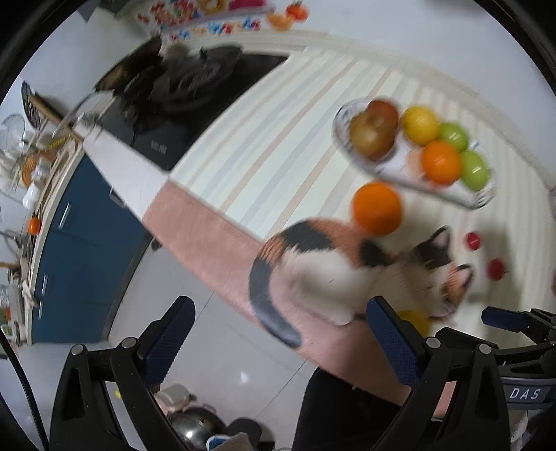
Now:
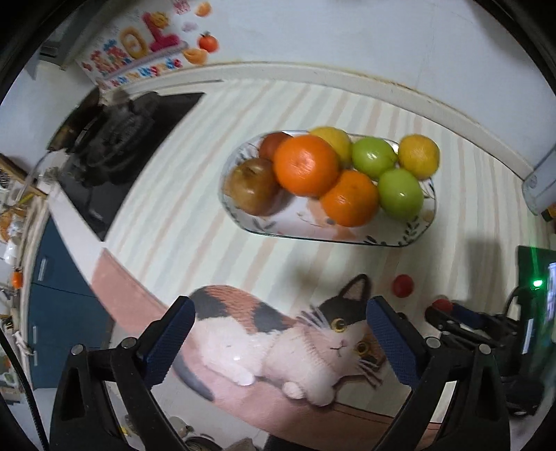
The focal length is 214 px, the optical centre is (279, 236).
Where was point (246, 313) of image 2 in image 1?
[352, 247]
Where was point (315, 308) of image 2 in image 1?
[411, 248]
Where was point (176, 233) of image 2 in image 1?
[274, 167]
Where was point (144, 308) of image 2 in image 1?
[223, 241]
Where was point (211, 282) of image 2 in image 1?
[316, 214]
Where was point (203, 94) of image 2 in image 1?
[285, 57]
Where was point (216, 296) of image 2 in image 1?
[321, 228]
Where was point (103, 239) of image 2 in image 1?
[169, 170]
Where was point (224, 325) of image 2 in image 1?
[327, 258]
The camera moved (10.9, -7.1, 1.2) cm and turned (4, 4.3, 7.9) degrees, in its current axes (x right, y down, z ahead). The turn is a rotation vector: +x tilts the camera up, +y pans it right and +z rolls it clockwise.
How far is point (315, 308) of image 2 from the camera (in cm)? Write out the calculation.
Match in image 1: (411, 248)
Lens distortion: too large to triangulate
Depth by eye ~ 22.6 cm
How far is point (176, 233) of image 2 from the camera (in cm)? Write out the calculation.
Match in image 1: (274, 167)
Lens distortion: too large to triangulate
Depth by eye ~ 28.6 cm
